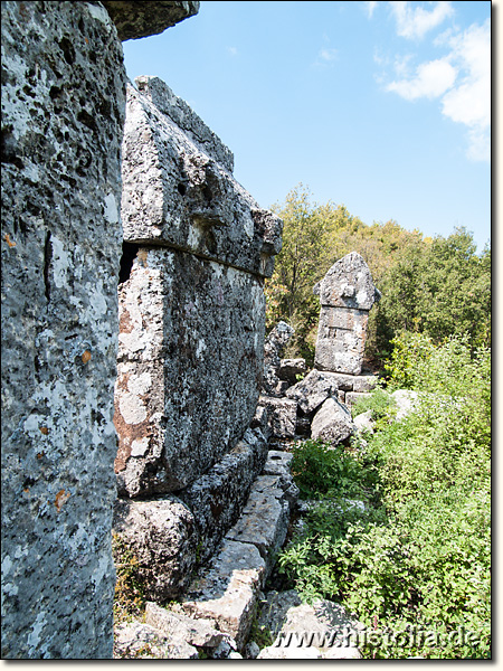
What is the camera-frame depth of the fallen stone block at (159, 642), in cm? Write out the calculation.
Edge pixels: (113, 651), (197, 651)
True size across the view ≈ 32.6 cm
Size in the image = 197 - 113 = 84 px
Focal length ≈ 440 px
Depth = focal length * true size / size in the image = 440 * 32.6 / 84 = 170.8 cm
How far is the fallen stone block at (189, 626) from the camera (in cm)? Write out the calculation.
Edge pixels: (144, 613), (221, 641)
True size across the view ≈ 33.9 cm
Size in the image = sqrt((221 - 144)^2 + (641 - 613)^2) = 82 px
Depth = focal length * true size / size in the image = 440 * 33.9 / 82 = 181.9 cm
